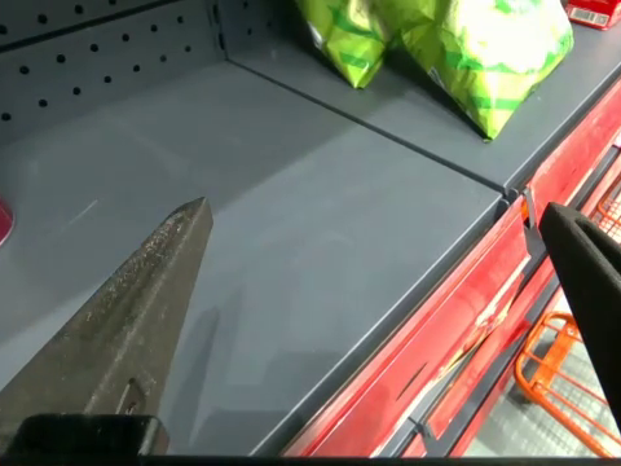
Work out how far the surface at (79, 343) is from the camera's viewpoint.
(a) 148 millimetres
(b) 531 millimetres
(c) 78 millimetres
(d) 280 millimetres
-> c
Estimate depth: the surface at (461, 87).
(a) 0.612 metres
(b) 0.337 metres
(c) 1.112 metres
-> b
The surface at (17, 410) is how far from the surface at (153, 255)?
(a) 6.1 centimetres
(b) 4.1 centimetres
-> b
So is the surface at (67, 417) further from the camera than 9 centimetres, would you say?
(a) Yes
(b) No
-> b
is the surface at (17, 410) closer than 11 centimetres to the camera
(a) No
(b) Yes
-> b
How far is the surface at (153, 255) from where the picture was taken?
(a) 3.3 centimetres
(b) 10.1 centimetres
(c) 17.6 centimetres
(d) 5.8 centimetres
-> b
